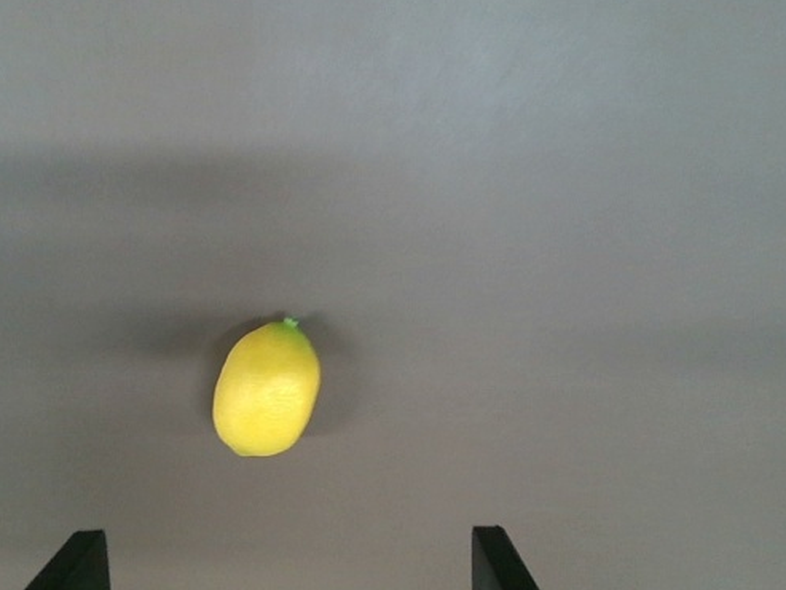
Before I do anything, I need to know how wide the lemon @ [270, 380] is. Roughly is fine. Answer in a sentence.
The true width of the lemon @ [270, 380] is 2 in.

